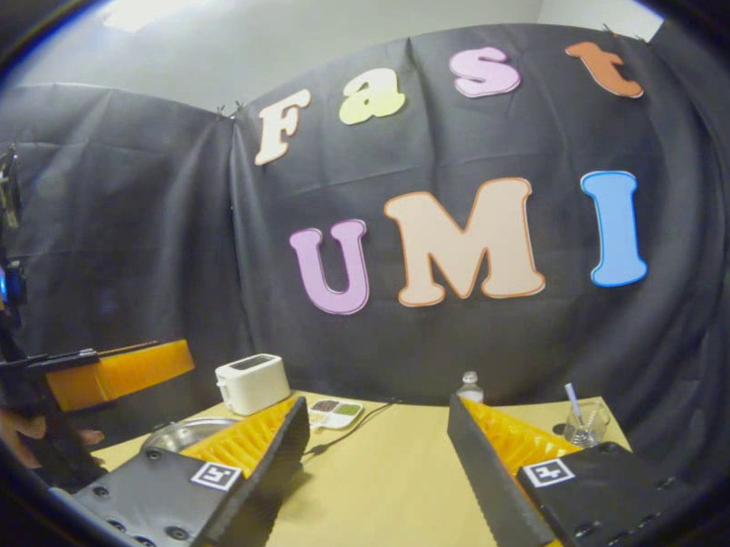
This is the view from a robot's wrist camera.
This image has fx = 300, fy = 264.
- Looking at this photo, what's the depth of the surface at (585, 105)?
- 17.2 in.
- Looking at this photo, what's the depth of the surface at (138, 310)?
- 26.8 in.
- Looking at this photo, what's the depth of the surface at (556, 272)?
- 21.5 in.
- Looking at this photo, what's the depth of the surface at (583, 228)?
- 19.8 in.
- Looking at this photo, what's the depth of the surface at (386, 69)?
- 26.8 in.
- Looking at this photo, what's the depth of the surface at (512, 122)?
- 21.5 in.
